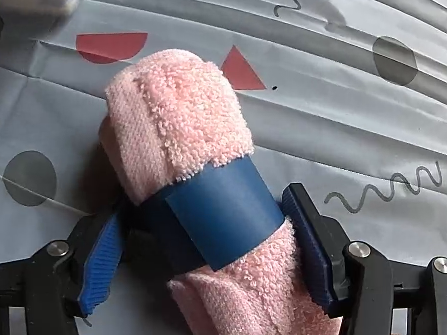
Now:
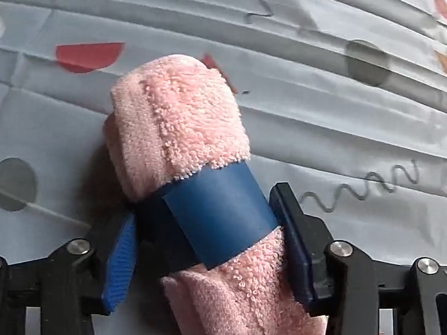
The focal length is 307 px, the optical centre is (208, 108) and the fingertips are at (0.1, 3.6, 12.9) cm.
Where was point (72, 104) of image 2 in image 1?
[92, 96]
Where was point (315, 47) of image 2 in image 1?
[343, 43]
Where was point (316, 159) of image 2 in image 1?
[343, 159]
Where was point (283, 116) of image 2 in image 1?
[310, 114]
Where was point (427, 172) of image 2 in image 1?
out of view
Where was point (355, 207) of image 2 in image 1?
[380, 208]
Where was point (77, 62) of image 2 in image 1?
[99, 52]
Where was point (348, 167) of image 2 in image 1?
[374, 168]
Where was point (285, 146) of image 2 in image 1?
[312, 144]
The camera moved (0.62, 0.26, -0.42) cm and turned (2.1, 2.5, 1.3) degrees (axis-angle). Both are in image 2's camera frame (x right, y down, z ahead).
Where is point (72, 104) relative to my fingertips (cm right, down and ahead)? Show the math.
Match in image 1: (92, 96)
Lens distortion: too large to triangulate
Estimated depth ≈ 13.7 cm
Right of the camera ≈ -6.6 cm
Down from the camera ≈ -0.2 cm
From the fingertips = (right, down, depth) - fingertips = (-6.6, -0.2, 13.7) - (0.1, 3.6, 12.9) = (-6.7, -3.8, 0.8) cm
Between the fingers? no
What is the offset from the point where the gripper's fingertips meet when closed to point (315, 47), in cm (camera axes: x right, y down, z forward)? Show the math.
Match in image 1: (343, 43)
Lens distortion: too large to triangulate
Estimated depth ≈ 15.6 cm
Right of the camera ≈ 5.8 cm
Down from the camera ≈ -3.3 cm
From the fingertips = (right, down, depth) - fingertips = (5.8, -3.3, 15.6) - (0.1, 3.6, 12.9) = (5.7, -6.9, 2.7) cm
Between the fingers? no
